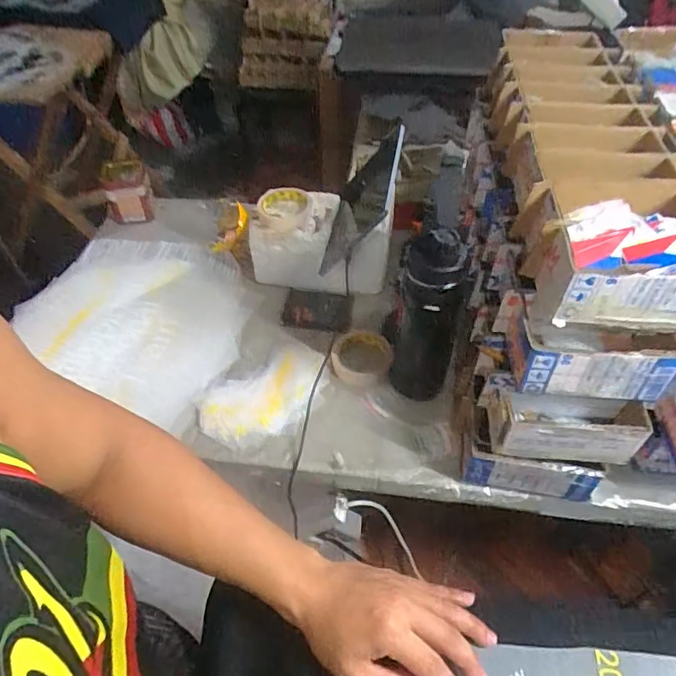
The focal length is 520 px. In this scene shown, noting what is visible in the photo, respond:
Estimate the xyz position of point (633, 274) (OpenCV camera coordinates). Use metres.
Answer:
(0.269, -0.058, 0.470)

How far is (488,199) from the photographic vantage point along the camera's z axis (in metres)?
0.773

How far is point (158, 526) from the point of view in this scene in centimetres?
40.1

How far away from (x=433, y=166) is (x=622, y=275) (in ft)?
2.012

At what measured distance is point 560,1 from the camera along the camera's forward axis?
1.604 meters

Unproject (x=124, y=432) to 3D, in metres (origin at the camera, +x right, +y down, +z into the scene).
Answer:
(-0.166, 0.073, 0.401)

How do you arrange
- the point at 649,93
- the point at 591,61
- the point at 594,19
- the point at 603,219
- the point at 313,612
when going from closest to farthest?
the point at 313,612, the point at 603,219, the point at 649,93, the point at 591,61, the point at 594,19

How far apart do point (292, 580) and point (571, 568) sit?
22.61 inches

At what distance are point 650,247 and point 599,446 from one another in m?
0.221

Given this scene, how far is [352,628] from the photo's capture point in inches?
15.74

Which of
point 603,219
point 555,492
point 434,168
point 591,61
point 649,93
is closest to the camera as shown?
point 603,219

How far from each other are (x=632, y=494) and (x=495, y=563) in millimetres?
267

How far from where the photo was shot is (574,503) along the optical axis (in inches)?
25.92

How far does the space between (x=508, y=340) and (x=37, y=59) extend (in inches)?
71.29

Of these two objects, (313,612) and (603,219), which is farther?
(603,219)

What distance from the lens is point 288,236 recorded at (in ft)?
2.838

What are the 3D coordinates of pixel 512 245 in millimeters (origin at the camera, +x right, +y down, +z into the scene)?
(209, -111, 618)

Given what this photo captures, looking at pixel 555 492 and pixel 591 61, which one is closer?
pixel 555 492

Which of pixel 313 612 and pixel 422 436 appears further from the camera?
pixel 422 436

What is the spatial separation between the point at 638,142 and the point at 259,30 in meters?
2.336

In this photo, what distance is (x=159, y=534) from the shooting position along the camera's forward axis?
15.93 inches

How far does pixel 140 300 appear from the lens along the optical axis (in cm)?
92.0

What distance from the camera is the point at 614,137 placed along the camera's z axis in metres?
0.649
